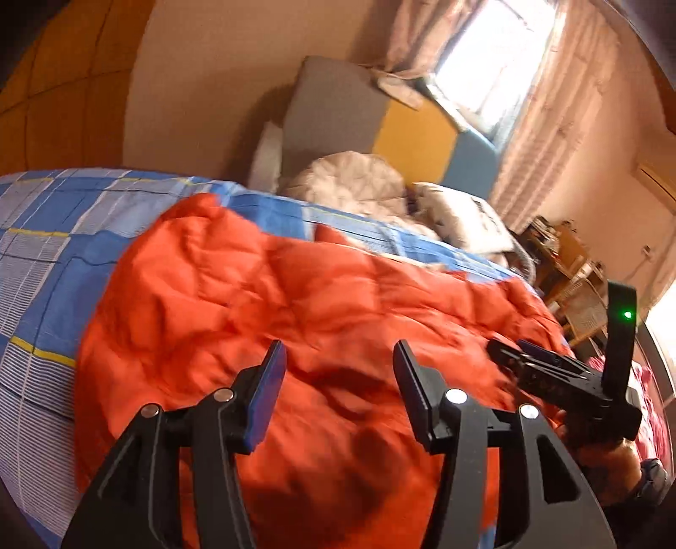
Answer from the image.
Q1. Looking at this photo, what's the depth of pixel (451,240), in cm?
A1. Somewhere near 82.1 centimeters.

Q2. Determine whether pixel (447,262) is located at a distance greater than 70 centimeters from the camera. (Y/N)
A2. N

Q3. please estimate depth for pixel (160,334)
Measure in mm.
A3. Depth: 104 millimeters.

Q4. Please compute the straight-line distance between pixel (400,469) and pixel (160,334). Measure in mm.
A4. Just about 127 millimeters.

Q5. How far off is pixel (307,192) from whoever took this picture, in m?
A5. About 0.664 meters from the camera.

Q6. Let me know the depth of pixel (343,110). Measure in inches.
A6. Approximately 33.2 inches.

